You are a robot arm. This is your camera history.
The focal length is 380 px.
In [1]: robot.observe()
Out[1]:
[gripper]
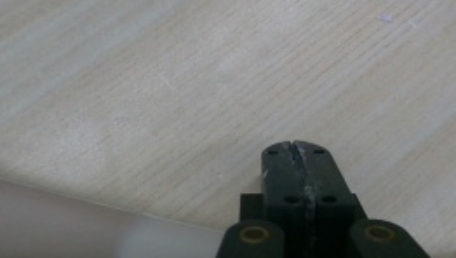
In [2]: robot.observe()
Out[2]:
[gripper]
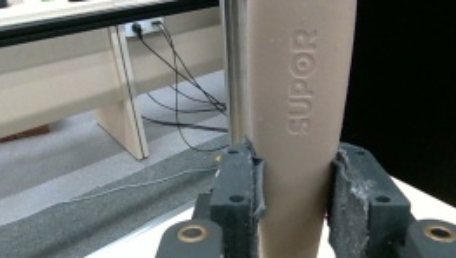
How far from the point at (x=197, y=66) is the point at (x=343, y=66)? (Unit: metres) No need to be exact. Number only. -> 1.87
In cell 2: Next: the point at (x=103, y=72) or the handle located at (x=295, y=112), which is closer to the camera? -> handle located at (x=295, y=112)
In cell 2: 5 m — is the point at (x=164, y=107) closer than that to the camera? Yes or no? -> Yes.
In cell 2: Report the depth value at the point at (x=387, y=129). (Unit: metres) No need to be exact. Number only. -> 0.77
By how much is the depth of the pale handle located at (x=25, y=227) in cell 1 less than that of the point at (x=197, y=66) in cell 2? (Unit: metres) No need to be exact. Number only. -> 1.82
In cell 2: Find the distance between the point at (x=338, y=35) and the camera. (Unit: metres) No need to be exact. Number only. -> 0.08
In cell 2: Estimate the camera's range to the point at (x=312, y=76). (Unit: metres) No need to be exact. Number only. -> 0.09
